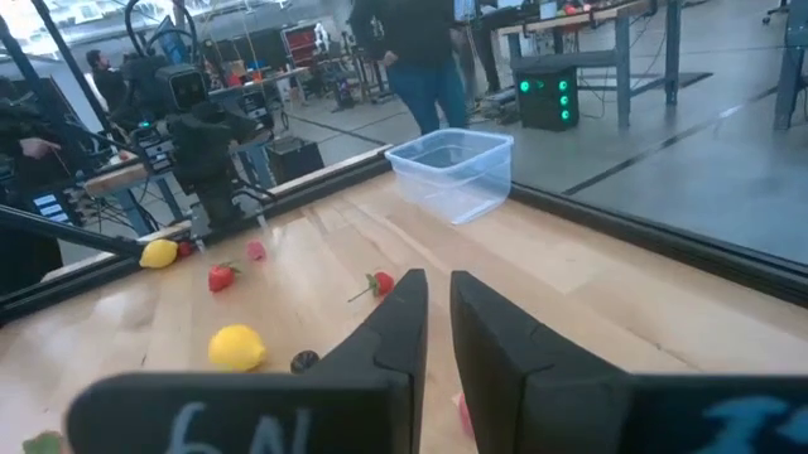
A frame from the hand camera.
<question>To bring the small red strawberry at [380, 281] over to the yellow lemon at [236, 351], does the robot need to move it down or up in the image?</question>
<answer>down</answer>
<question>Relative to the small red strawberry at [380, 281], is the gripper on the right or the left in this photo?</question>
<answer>right</answer>
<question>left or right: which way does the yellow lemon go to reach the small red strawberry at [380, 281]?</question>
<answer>right</answer>
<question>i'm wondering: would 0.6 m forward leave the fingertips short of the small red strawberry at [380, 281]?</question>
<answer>no</answer>
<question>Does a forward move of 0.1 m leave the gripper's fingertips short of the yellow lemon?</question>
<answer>yes</answer>
